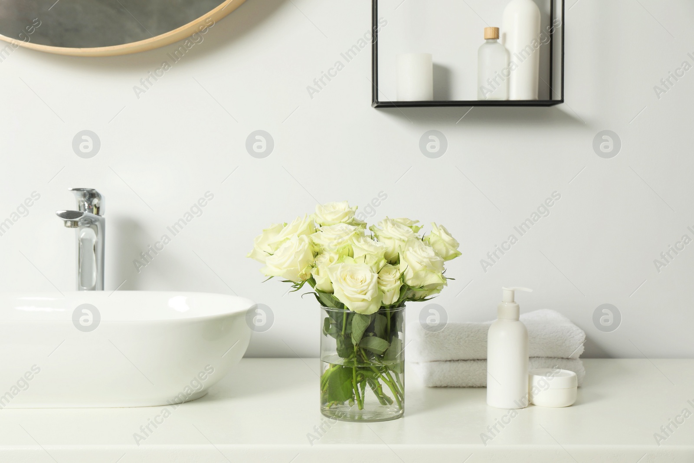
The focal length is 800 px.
* **estimated depth of the white jar with lid:** 103.9 cm
* **sensor-to-white candle distance:** 127.1 cm
* **the cylindrical glass vase located at (362, 365) depth value:** 98.5 cm
* **sensor-to-bouquet of white roses distance:** 91.7 cm
* **3D dist the white jar with lid located at (552, 387) to the white soap dispenser located at (507, 355):** 7.3 cm
* **true distance the white candle located at (415, 77) to the bouquet of white roses located at (358, 289):** 48.1 cm
* **viewer distance to the white soap dispenser:** 103.5 cm
